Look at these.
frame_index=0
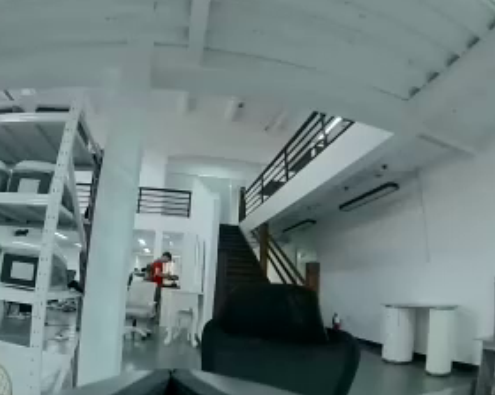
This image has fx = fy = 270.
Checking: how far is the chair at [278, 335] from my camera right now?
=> 74 cm
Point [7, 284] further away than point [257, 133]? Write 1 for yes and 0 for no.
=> 0
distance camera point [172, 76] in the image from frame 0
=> 190 cm
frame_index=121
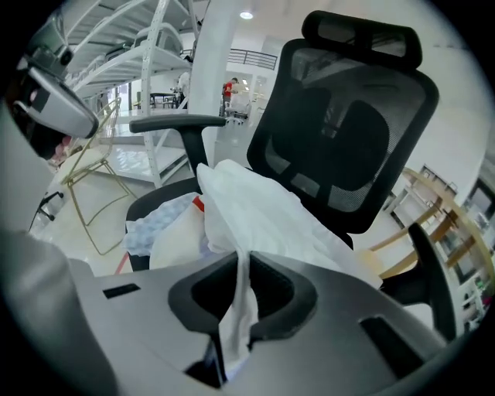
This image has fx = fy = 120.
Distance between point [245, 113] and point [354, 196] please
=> 378 cm
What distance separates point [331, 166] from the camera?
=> 27 cm
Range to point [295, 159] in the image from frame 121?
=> 33 cm
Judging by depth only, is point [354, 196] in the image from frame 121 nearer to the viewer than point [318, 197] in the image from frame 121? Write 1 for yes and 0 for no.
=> 1
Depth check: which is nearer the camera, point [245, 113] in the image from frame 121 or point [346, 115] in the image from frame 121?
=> Point [346, 115] in the image from frame 121
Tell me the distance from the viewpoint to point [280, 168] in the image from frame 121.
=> 37 cm
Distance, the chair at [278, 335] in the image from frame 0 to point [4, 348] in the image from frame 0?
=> 151 cm
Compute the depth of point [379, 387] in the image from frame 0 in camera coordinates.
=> 206 cm
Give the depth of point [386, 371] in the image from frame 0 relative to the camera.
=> 252 cm
